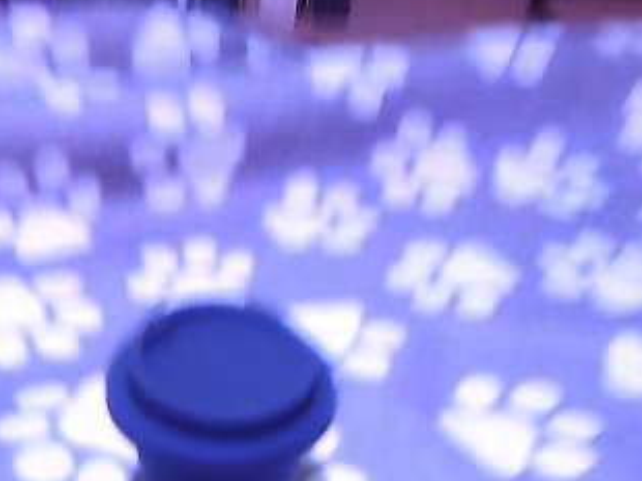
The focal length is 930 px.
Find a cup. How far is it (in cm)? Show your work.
Pixel: (218, 394)
Opposite edges: (139, 463), (334, 394)
Size in the image = sqrt((334 - 139)^2 + (463 - 394)^2) = 207 px
Real size ≈ 3.2 cm
Depth = focal length * real size / size in the image = 930 * 3.2 / 207 = 14.4 cm
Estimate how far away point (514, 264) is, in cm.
24.2
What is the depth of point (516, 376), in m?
0.21
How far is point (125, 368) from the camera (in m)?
0.14
